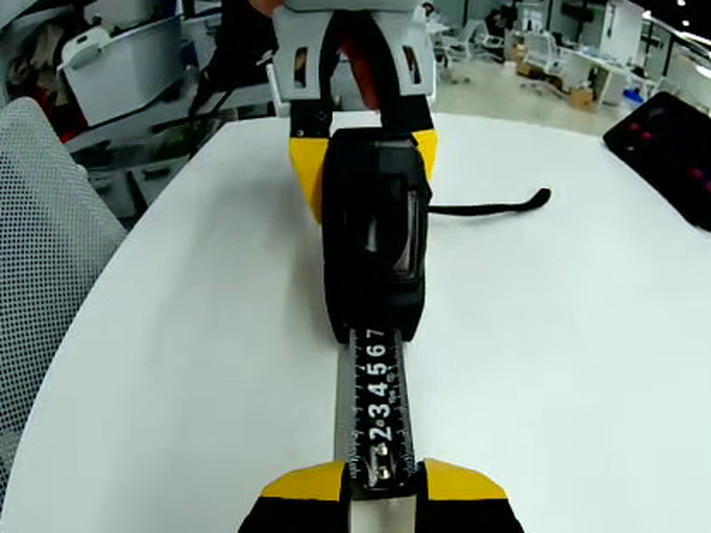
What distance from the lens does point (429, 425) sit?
0.466 ft

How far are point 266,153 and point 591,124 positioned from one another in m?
3.57

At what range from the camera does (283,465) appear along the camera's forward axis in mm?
130

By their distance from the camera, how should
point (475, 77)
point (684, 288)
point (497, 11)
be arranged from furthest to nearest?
1. point (497, 11)
2. point (475, 77)
3. point (684, 288)

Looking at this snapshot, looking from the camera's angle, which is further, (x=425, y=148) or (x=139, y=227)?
(x=139, y=227)

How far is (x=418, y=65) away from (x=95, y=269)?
276 millimetres

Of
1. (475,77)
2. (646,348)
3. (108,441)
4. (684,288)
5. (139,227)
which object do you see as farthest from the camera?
(475,77)

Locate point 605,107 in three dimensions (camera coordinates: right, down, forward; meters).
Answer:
(2.904, -1.951, 3.243)

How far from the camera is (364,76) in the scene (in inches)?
8.39

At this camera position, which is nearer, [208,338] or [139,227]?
[208,338]

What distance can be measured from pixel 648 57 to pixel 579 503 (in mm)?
6100

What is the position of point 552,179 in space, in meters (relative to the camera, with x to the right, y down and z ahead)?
(0.195, -0.090, 0.317)

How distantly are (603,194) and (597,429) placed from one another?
26.8 cm

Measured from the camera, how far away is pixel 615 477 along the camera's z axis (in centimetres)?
11.0

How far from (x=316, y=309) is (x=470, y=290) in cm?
8.9

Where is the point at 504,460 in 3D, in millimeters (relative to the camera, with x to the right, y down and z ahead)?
(61, 81, 127)

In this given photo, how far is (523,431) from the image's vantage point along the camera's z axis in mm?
136

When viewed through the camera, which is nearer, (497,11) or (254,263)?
(254,263)

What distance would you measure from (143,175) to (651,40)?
6208 mm

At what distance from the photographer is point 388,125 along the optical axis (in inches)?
7.81

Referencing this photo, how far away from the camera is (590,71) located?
311.9 cm

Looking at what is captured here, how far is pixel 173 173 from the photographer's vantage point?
1.26m

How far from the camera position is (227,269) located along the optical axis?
223mm
